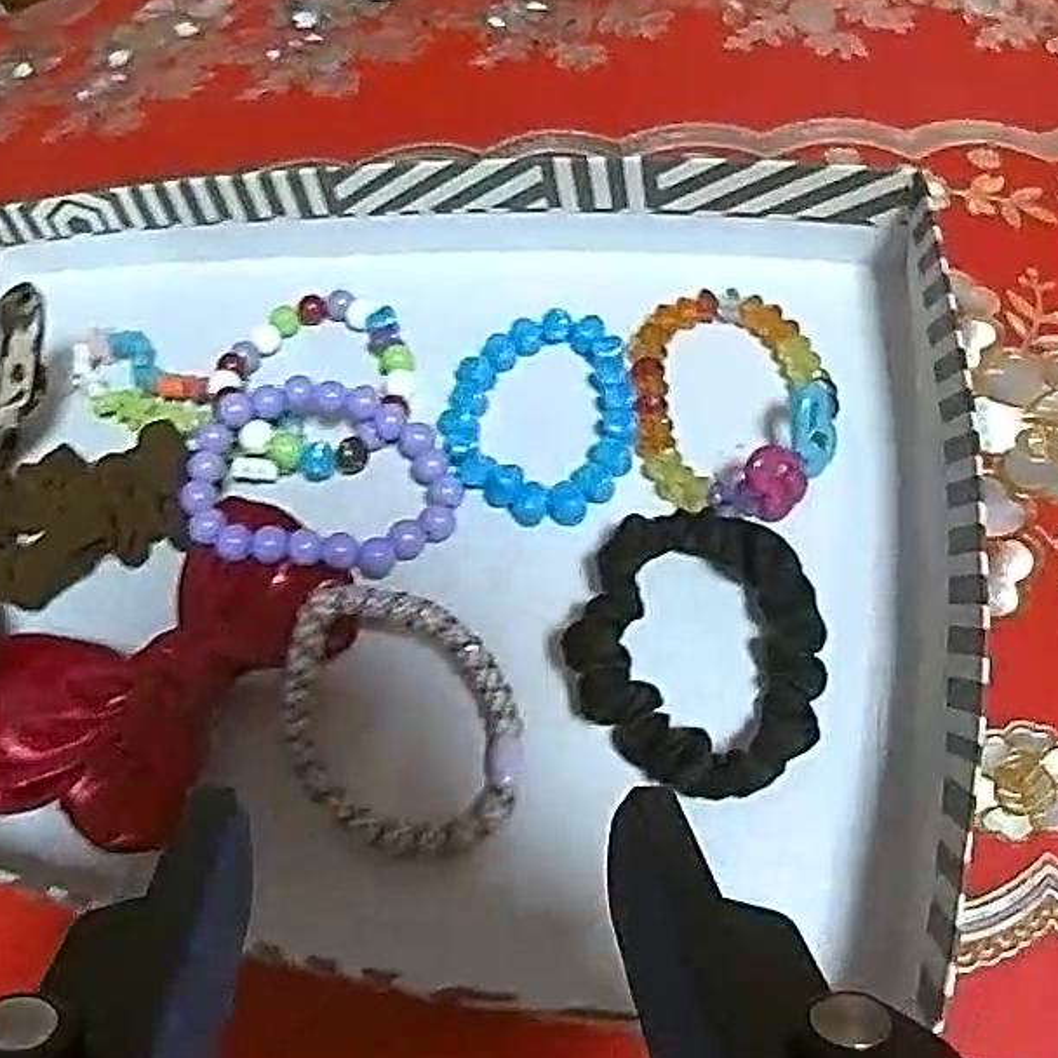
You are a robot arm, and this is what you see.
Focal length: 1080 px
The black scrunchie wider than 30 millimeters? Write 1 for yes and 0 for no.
1
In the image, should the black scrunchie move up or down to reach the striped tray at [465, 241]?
up
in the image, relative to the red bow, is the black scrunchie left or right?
right
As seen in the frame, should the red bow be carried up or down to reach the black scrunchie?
up
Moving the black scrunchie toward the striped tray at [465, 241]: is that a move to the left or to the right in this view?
left
